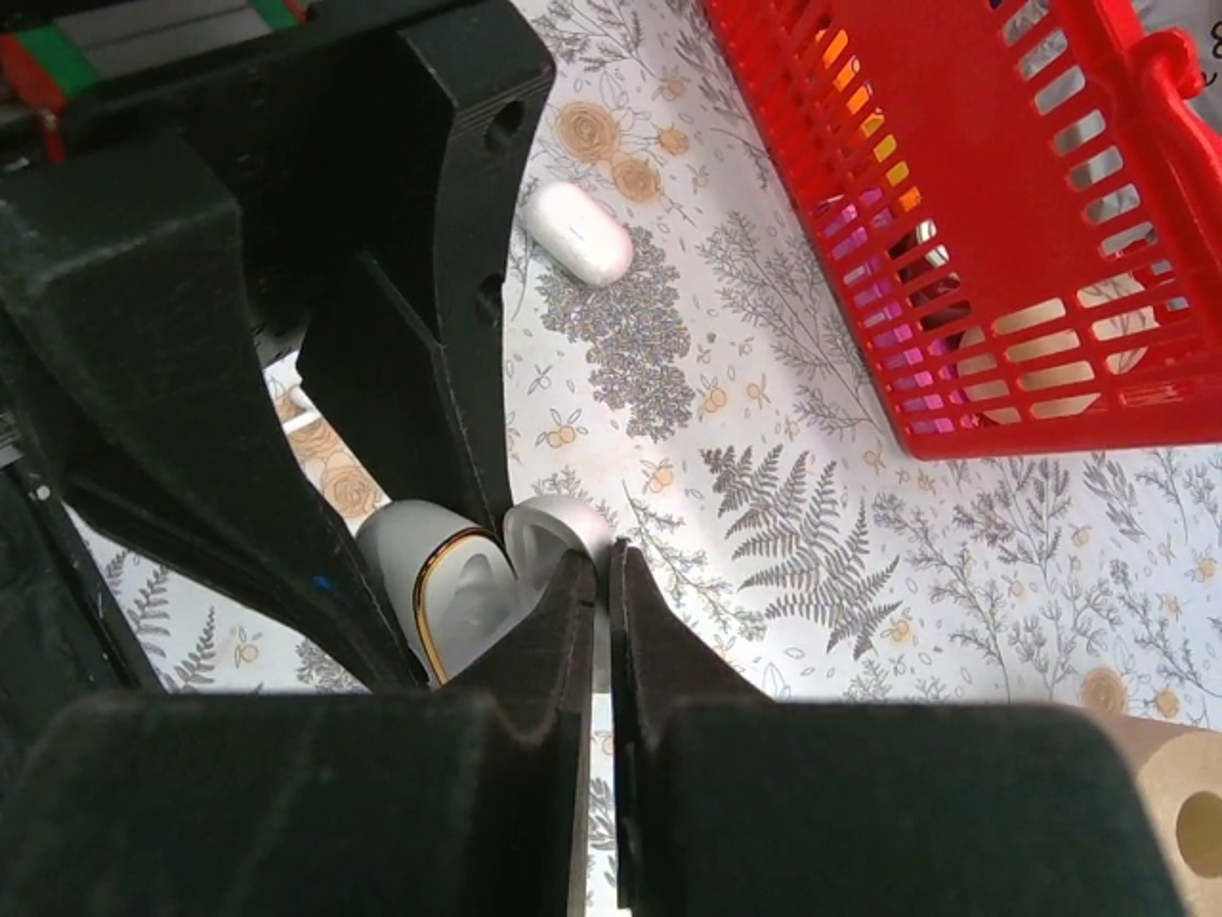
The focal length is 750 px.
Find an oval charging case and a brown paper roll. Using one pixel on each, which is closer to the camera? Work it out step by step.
Oval charging case: pixel (455, 593), depth ~ 14.0 cm
Brown paper roll: pixel (1173, 759), depth ~ 37.0 cm
Depths: 14.0 < 37.0
Closer to the camera: oval charging case
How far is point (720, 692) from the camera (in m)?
0.079
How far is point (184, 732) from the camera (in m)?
0.033
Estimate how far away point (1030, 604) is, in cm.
49.1
